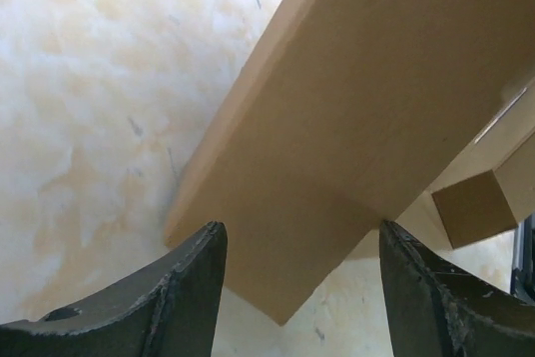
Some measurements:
How much lateral travel brings the tool tip in line with the cardboard located at (412, 21) (cm)? Answer in a sentence. Measured left/right from the fingertips, the cardboard located at (412, 21) sits 3.1 cm to the right.
What's the approach-axis offset to the cardboard located at (412, 21) from the fingertips (cm)? Answer in a sentence. Along where the gripper points, the separation between its tips and the cardboard located at (412, 21) is 2.9 cm.
